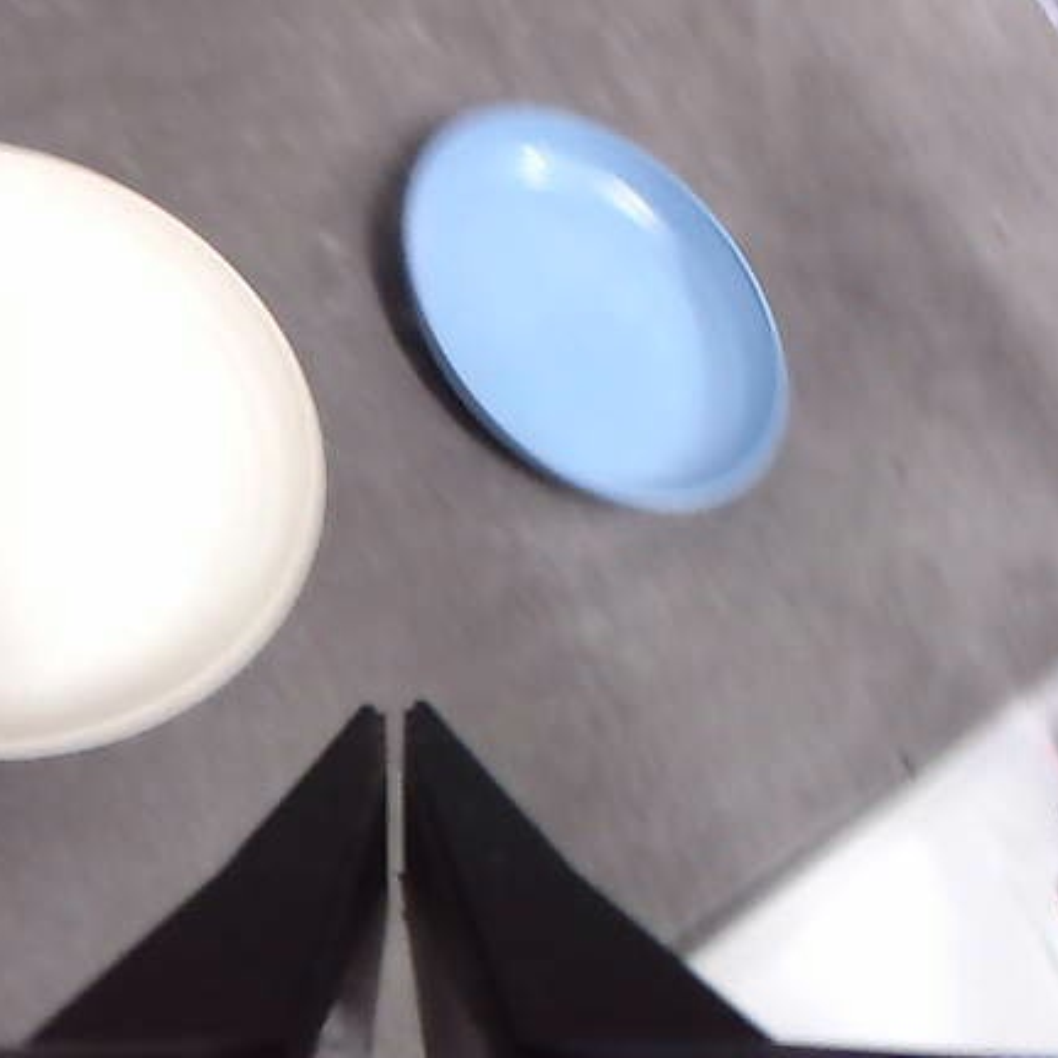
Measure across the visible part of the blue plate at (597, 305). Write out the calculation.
Physical size: about 20.8 cm
Edges: (422, 144), (757, 479)
Apparent size = sqrt((757 - 422)^2 + (479 - 144)^2) = 474 px
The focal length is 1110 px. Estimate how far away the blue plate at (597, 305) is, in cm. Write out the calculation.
Distance = focal length * physical size / apparent size = 1110 * 20.8 / 474 = 48.7 cm
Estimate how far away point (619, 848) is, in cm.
40.4
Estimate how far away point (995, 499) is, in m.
0.61
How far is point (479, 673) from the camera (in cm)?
40.6
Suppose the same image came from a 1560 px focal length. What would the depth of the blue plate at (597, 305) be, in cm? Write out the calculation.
Distance = focal length * physical size / apparent size = 1560 * 20.8 / 474 = 68.5 cm
